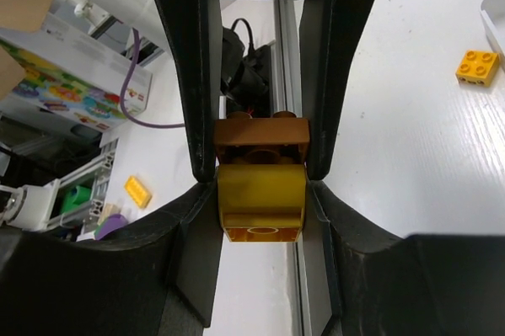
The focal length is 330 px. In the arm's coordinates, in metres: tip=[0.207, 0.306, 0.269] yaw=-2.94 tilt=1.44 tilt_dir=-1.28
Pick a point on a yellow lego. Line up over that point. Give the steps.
Yellow lego: pixel (478, 66)
Spot straight below the gripper: (417, 258)
Offset right in the picture ~ 0.106 m
Offset up in the picture ~ 0.177 m
Picture right, in the arm's axes = (cos(yaw), sin(yaw)) = (cos(-2.94), sin(-2.94)) = (-0.980, -0.200)
Picture up, in the arm's axes = (-sin(yaw), cos(yaw)) = (0.200, -0.980)
Move = offset right * picture right + offset up * picture up = 0.106 * (-0.980, -0.200) + 0.177 * (0.200, -0.980) = (-0.068, -0.195) m
Goal = tip + move = (0.207, 0.306) + (-0.068, -0.195) = (0.139, 0.111) m
Length of the move = sqrt((-0.068)**2 + (-0.195)**2) = 0.207 m
Lined up before the move (within 0.02 m)? 0.207 >= 0.02, so no
